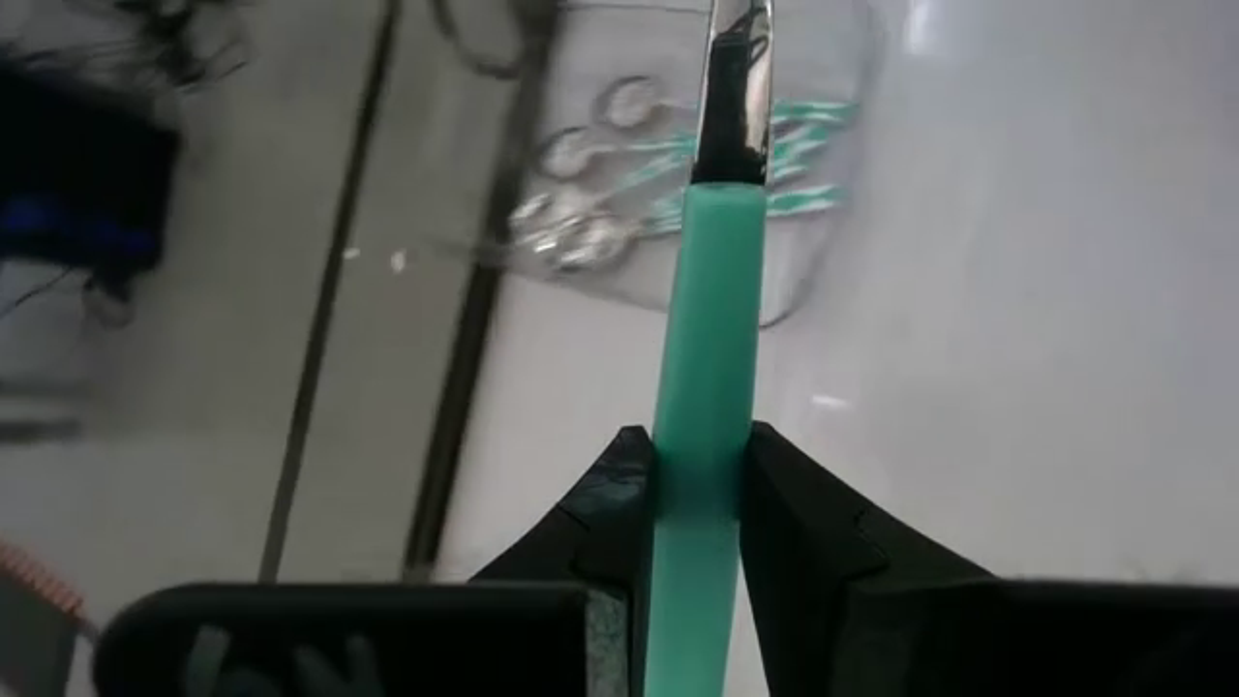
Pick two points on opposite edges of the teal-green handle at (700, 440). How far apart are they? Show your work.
Physical size ≈ 1.4 cm
Edges: (653, 436), (743, 445)
Size in pixels = √((743 - 653)² + (445 - 436)²) = 90 px
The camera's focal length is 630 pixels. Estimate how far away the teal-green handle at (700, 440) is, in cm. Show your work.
Distance = focal length × physical size / size in pixels = 630 × 1.4 / 90 = 9.8 cm
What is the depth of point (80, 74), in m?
1.888
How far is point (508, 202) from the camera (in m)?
0.463
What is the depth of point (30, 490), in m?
2.350
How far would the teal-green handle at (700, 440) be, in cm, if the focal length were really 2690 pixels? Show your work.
Distance = focal length × physical size / size in pixels = 2690 × 1.4 / 90 = 41.8 cm
